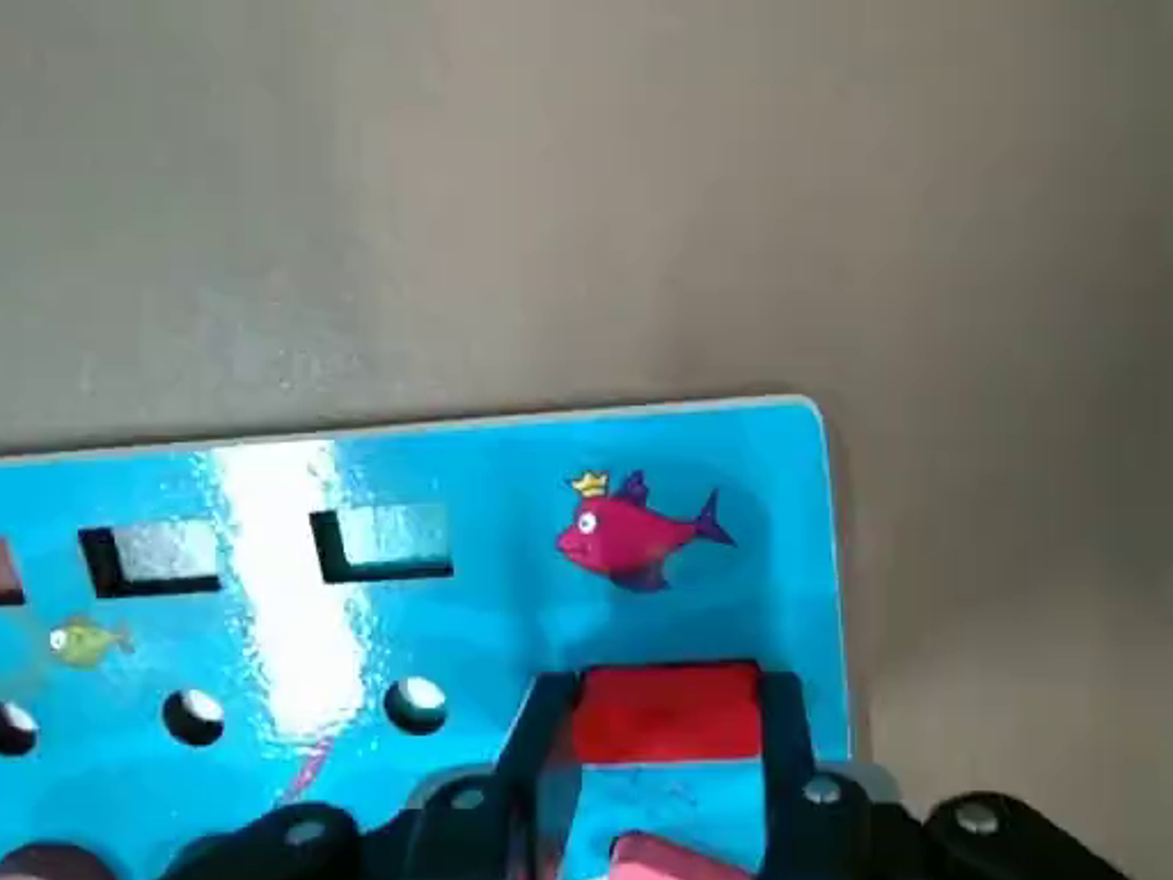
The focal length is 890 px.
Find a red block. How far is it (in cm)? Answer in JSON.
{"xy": [670, 713], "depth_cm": 14.9}
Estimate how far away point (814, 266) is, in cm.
14.5
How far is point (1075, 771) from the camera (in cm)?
16.5
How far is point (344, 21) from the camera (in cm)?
14.0
